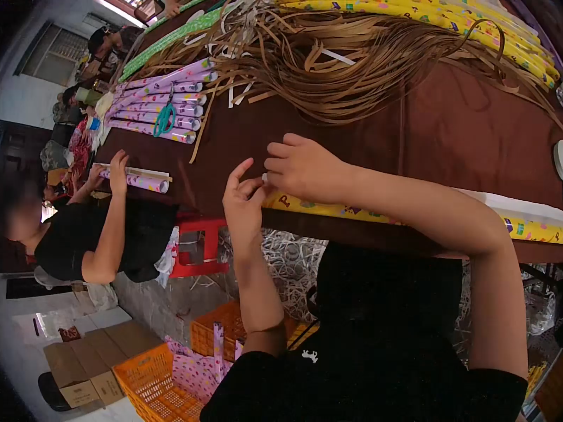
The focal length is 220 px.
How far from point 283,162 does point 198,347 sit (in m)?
1.100

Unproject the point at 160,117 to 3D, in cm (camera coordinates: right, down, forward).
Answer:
(-31.3, -23.7, 45.4)

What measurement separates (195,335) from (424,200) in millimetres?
1170

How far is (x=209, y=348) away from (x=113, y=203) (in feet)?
2.759

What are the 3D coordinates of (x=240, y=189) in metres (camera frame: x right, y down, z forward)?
(-0.066, -0.034, 0.342)

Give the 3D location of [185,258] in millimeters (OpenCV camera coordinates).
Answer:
(-732, 358, 1497)

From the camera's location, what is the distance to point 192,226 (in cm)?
104.3

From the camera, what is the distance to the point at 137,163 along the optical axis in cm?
56.2

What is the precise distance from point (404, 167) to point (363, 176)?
9.4 cm

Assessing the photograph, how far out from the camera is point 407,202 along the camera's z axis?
0.742ft

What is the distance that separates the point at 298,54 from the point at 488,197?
42.4cm

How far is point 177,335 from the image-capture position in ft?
5.078

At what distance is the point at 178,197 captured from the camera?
0.463 meters

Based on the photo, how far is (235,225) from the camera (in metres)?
0.307

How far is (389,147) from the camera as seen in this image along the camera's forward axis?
292 mm

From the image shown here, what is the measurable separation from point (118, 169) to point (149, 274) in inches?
27.41

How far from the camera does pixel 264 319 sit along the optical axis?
0.346 m

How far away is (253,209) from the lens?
0.305 m
